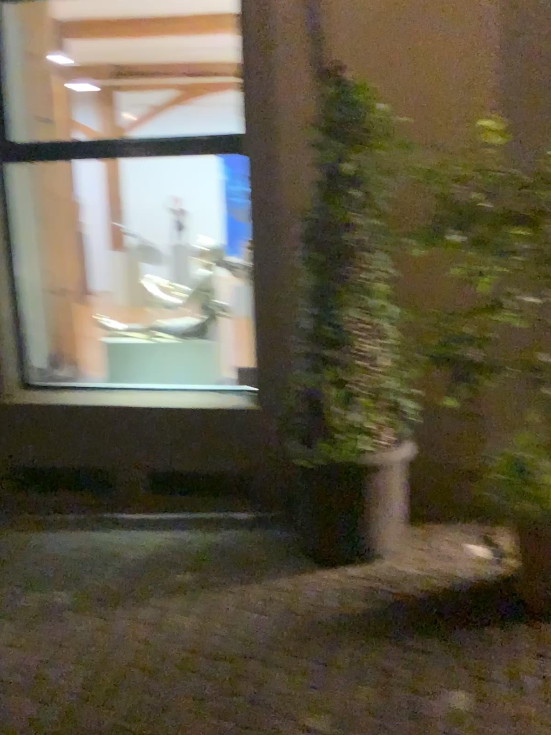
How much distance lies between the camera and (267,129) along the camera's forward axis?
360 cm

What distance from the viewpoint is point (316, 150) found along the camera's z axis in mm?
3568

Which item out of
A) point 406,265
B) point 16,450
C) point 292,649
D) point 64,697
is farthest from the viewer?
point 16,450

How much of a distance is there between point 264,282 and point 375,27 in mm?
1309

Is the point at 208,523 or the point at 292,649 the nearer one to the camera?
the point at 292,649

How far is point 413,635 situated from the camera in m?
2.78

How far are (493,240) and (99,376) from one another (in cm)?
266

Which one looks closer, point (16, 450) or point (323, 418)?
point (323, 418)

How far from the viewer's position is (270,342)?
3.74m

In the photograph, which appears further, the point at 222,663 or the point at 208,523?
the point at 208,523

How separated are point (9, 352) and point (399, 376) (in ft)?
7.54

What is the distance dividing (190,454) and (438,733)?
2234mm

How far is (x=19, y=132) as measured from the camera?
4066 mm

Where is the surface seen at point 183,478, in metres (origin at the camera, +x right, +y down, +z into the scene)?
(-0.52, 0.63, 4.23)

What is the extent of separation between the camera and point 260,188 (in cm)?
364

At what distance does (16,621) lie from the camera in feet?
10.1

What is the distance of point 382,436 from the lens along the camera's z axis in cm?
326

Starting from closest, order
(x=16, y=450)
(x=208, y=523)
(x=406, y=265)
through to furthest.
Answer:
(x=406, y=265) < (x=208, y=523) < (x=16, y=450)

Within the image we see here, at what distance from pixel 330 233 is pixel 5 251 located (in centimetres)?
191

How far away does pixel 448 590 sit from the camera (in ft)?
9.92

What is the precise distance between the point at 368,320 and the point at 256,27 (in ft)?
5.04

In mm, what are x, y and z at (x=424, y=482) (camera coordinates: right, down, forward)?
(741, 568, 3688)

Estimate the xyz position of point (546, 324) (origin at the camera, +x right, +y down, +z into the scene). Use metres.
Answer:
(1.25, -0.20, 3.41)
